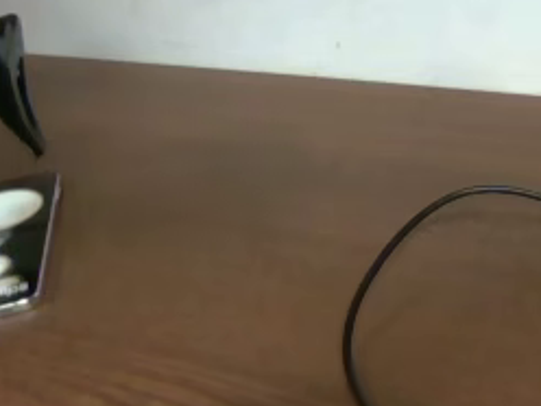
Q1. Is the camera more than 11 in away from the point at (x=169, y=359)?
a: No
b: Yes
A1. b

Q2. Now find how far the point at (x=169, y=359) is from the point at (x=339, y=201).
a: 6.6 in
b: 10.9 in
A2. a

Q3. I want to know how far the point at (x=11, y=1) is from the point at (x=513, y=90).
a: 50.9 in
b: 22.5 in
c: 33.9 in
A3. b

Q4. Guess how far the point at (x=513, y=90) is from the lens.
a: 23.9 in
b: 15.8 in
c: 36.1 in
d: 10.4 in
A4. a

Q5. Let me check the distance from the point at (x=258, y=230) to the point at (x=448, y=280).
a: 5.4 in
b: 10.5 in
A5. a

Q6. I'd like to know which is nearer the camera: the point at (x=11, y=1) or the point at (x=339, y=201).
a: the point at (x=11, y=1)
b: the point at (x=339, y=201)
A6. b

